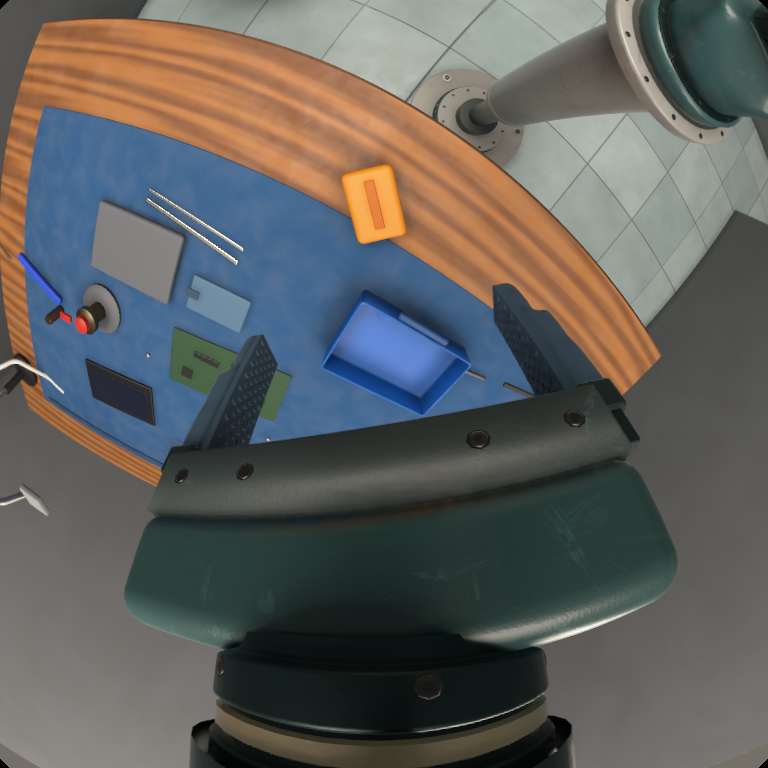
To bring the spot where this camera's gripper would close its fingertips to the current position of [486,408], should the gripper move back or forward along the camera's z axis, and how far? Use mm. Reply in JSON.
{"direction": "back", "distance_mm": 85}

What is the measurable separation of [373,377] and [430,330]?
0.429ft

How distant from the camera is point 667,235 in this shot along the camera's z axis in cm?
94.5

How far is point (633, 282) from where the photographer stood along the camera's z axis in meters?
1.11

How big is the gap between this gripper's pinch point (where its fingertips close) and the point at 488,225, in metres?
0.31

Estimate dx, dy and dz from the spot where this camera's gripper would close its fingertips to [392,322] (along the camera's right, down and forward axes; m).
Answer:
(0.015, -0.059, 0.301)

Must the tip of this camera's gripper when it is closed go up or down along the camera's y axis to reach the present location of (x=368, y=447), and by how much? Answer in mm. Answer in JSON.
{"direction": "down", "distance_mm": 41}

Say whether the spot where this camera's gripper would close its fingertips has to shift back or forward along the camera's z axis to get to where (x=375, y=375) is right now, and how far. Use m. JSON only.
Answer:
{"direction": "forward", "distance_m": 0.358}

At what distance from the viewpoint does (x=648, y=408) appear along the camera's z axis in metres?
1.10

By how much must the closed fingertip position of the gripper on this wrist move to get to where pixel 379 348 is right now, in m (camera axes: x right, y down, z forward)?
(-0.004, -0.025, 0.328)

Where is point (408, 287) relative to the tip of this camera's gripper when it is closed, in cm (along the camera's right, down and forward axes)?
(3.6, -10.2, 27.0)

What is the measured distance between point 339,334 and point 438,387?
0.584 feet

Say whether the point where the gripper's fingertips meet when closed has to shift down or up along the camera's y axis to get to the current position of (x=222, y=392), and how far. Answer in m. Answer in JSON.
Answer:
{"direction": "down", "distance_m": 0.031}

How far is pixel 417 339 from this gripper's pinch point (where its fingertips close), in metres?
0.32

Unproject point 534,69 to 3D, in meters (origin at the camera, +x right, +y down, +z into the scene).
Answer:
(0.211, -0.440, 0.262)

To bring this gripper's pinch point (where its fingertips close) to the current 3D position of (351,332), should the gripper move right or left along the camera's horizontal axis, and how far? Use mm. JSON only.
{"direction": "left", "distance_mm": 44}

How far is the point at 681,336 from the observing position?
3.389 ft

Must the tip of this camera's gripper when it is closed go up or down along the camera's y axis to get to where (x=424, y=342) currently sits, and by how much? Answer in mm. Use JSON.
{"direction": "up", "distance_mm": 33}

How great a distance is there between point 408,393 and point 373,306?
183 millimetres

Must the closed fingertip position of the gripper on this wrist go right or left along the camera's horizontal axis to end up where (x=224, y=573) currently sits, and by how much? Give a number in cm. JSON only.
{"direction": "left", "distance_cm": 2.6}
